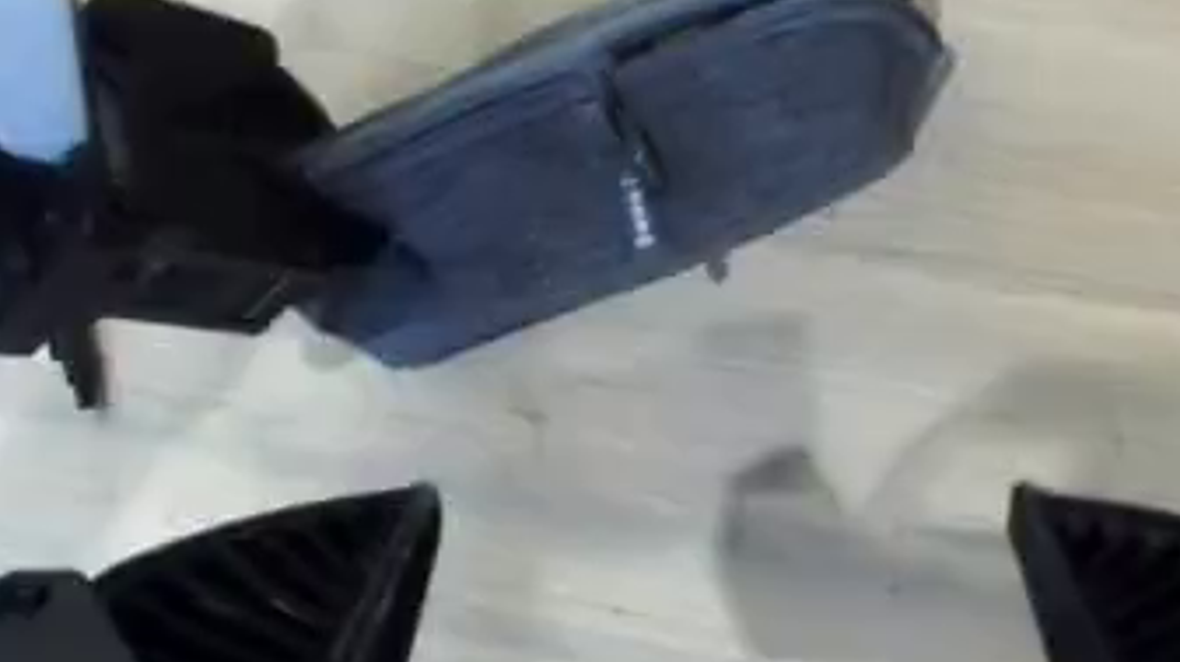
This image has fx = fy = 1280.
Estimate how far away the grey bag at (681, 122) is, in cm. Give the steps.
Actual size ≈ 17.9 cm
Opposite edges: (382, 229), (936, 33)
Size in pixels = √((936 - 382)² + (229 - 33)²) = 588 px
Distance = focal length · actual size / size in pixels = 1280 · 17.9 / 588 = 39.0 cm
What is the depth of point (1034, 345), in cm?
43.1
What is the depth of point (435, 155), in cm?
37.4
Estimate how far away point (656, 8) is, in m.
0.35
